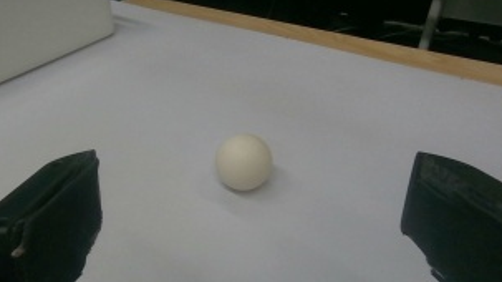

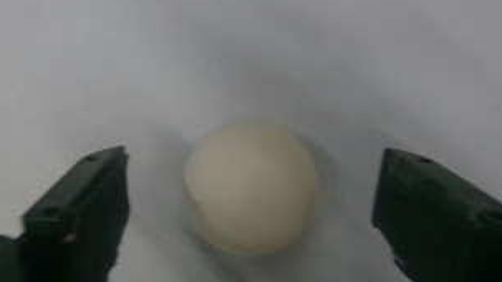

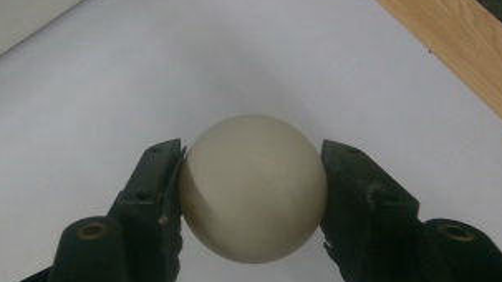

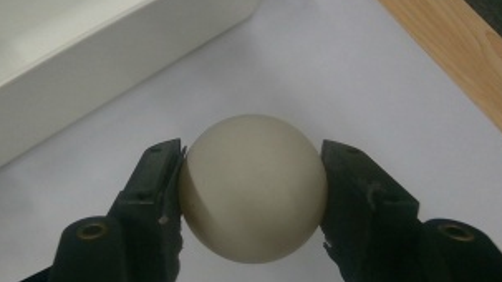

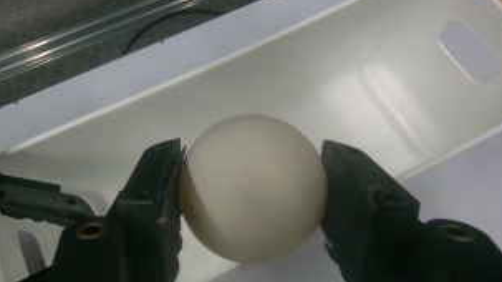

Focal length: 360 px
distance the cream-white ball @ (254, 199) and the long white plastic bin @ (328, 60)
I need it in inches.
~7.5 in

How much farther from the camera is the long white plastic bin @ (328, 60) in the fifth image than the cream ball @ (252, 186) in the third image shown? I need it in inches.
6.4 in

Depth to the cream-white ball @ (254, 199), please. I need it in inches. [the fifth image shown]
~3.4 in

